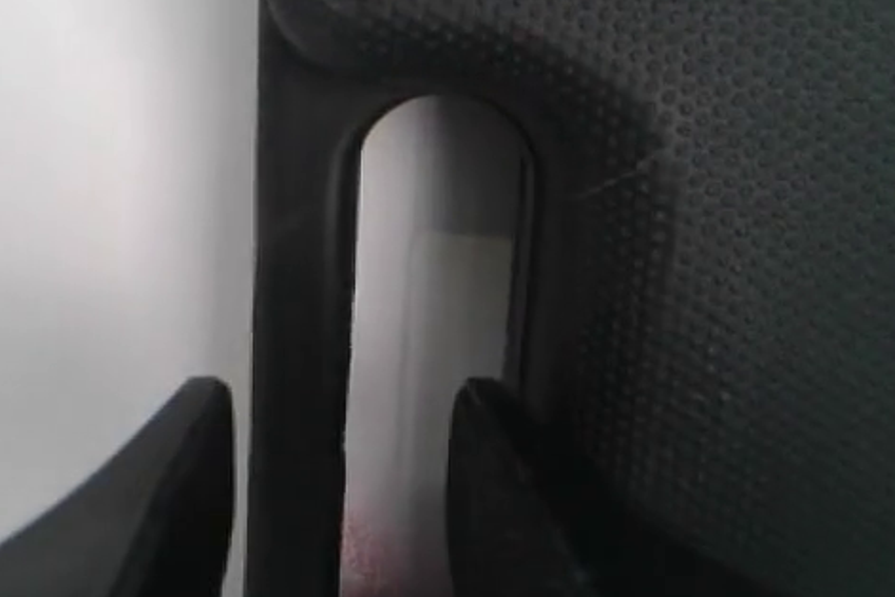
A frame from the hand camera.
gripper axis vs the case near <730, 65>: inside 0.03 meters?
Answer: Nope
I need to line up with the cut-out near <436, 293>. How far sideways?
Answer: About 1.8 centimeters right, I think.
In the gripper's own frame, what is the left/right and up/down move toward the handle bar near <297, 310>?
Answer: It's 0.6 centimeters left and 2.3 centimeters up in the gripper's frame.
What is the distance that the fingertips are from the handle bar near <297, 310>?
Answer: I estimate 2.4 centimeters.
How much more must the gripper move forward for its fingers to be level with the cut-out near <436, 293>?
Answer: Close to 5.1 centimeters.
